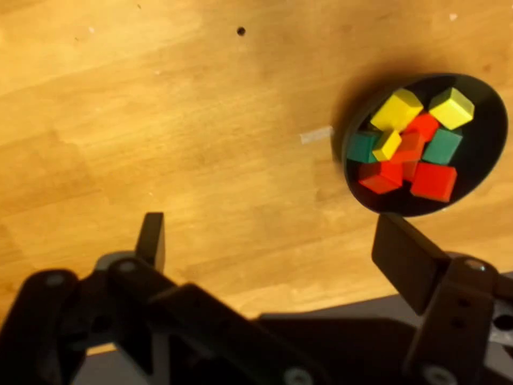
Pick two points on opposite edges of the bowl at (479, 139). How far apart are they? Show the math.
Actual span ~ 16.1 cm
Opposite edges: (404, 83), (447, 206)
Apparent span = sqrt((447 - 404)**2 + (206 - 83)**2) = 130 px
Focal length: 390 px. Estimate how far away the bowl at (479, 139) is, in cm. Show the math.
Distance from the camera = focal length * actual span / apparent span = 390 * 16.1 / 130 = 48.3 cm
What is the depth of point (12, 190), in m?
0.524
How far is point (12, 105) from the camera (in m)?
0.466
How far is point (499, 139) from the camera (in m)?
0.434
